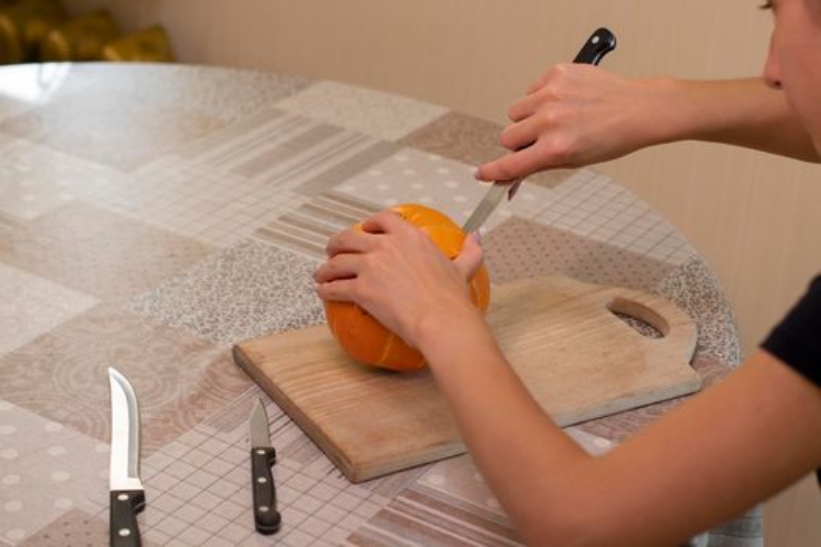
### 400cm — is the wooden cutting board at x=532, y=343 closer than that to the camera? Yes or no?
Yes.

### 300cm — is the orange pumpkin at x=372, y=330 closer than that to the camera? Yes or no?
Yes.

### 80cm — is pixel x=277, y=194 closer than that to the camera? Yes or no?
No.

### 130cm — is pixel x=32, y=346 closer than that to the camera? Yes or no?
No.

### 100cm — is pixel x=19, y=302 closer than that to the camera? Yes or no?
No.

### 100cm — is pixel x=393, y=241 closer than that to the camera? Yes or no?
No.

